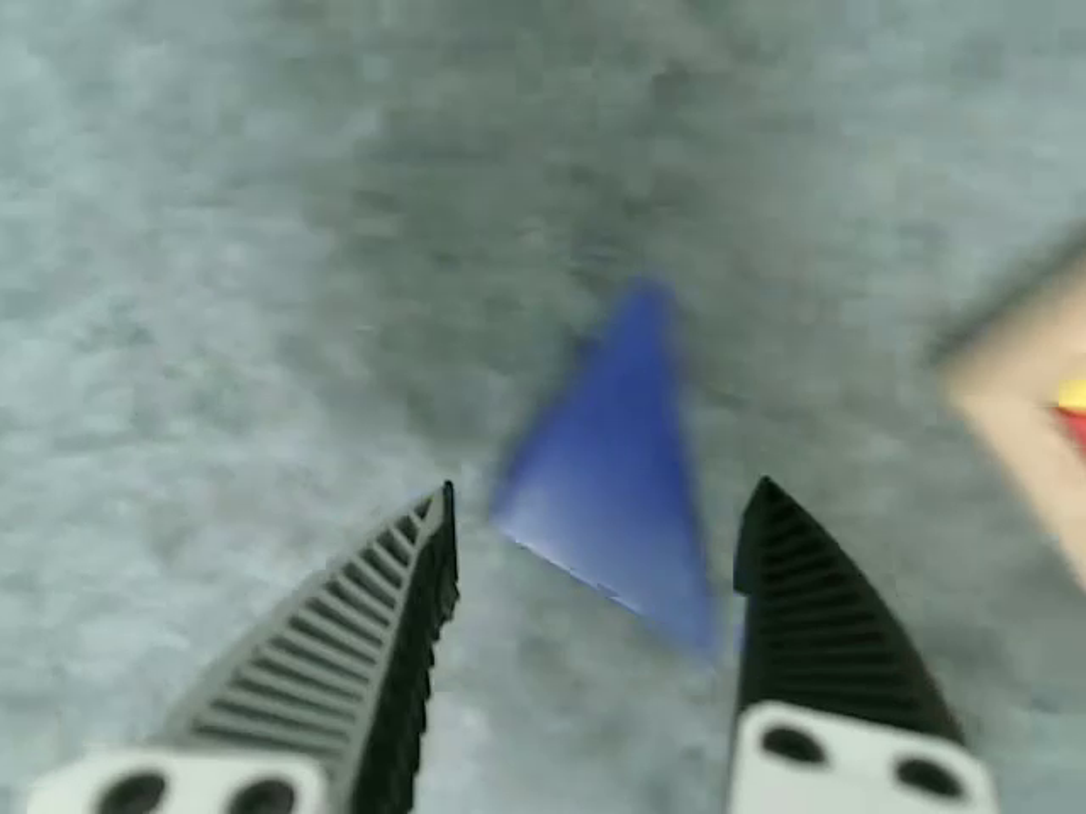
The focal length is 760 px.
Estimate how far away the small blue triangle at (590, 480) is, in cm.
12.4
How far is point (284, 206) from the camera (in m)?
0.12
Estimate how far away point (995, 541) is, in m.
0.14
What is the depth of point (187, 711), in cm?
8.0
